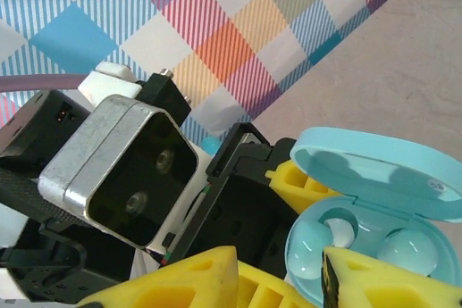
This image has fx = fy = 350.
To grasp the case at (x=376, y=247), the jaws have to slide right.
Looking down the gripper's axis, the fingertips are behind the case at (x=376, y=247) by 24 millimeters.
